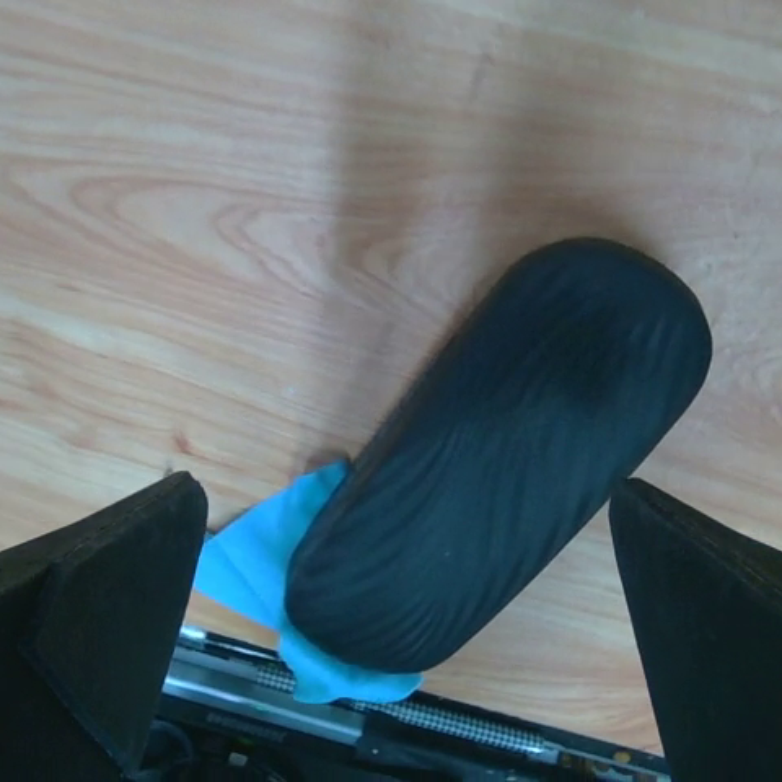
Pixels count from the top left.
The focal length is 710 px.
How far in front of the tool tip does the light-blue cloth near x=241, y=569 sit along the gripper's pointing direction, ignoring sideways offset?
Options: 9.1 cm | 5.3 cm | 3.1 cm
3.1 cm
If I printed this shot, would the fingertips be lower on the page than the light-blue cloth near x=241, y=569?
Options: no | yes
no
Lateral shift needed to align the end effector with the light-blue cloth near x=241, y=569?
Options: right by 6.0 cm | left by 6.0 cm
left by 6.0 cm
